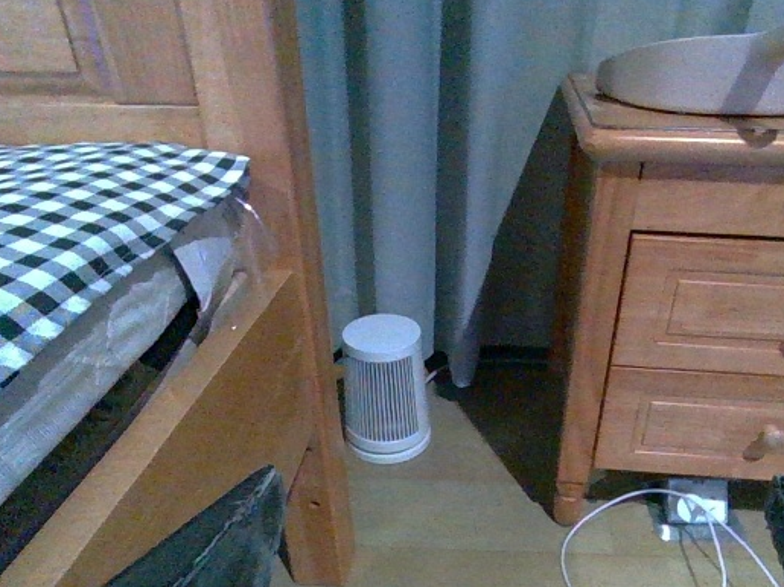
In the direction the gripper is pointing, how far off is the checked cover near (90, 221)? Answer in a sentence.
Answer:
To be level with the checked cover near (90, 221), the gripper must still advance 8.8 inches.
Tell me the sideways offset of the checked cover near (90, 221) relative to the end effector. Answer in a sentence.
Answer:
The off-center distance of the checked cover near (90, 221) from the gripper centerline is 7.9 inches to the left.
